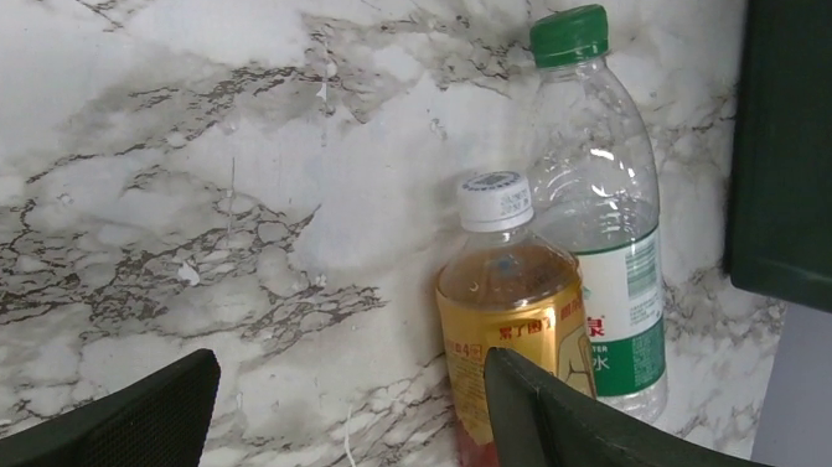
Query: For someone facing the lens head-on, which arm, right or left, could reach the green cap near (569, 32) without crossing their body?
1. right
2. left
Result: 2.
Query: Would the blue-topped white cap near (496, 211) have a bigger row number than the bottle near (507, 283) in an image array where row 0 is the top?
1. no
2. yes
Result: 1.
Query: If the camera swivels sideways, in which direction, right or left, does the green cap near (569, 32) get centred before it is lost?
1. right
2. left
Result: 1.
